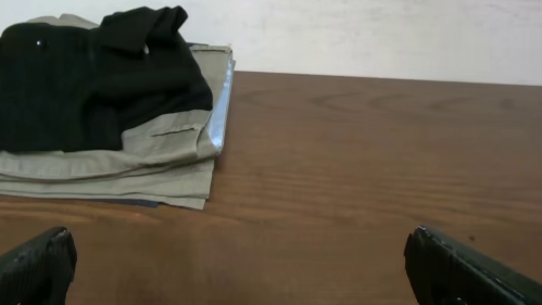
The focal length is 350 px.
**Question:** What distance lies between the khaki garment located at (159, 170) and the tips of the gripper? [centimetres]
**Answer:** 24.2 centimetres

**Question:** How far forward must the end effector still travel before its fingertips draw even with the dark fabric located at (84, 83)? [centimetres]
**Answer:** 24.7 centimetres

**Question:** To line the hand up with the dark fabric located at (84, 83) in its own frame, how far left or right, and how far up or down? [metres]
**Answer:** 0.151 metres to the left, 0.043 metres down

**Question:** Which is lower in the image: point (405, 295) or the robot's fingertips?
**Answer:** point (405, 295)

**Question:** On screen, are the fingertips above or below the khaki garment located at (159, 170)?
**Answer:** below

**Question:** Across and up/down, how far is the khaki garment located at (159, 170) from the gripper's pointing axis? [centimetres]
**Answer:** 7.7 centimetres to the left, 11.1 centimetres down

